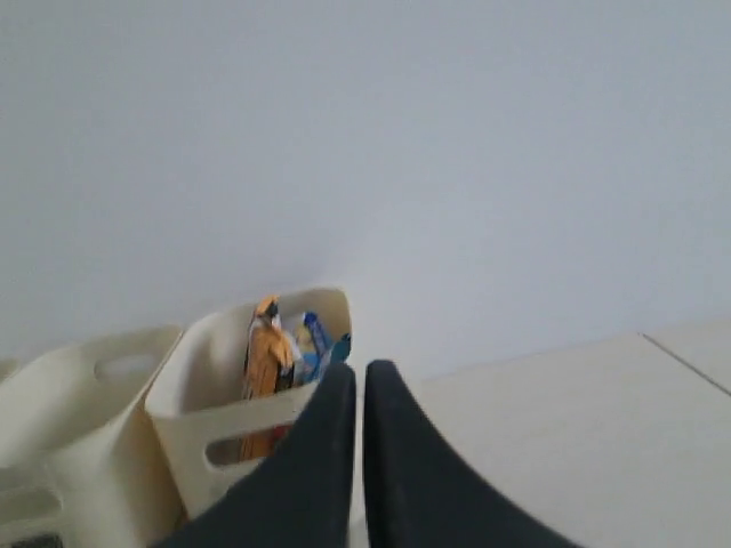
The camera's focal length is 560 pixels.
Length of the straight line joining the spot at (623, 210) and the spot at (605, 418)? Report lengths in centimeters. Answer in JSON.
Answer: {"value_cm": 24.8}
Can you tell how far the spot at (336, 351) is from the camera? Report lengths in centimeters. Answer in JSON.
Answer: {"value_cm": 53.4}
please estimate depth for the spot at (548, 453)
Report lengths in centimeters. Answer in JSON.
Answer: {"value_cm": 54.4}
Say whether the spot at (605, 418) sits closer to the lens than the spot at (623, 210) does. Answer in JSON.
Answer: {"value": true}
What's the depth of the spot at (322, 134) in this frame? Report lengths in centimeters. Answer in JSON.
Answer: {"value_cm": 62.3}
